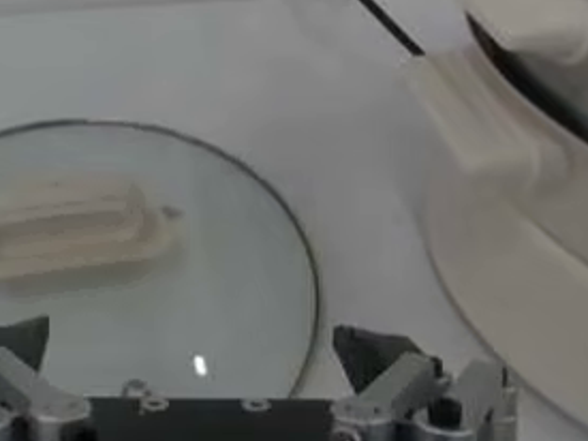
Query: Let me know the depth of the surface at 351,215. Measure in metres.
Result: 0.448 m.
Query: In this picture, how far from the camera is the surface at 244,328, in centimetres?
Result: 36.9 cm.
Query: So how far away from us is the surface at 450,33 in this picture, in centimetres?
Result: 65.1 cm.
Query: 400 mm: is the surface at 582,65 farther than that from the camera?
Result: Nope.
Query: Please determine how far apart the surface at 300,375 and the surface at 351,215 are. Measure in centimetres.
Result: 12.5 cm.
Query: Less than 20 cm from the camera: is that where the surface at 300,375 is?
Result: Nope.
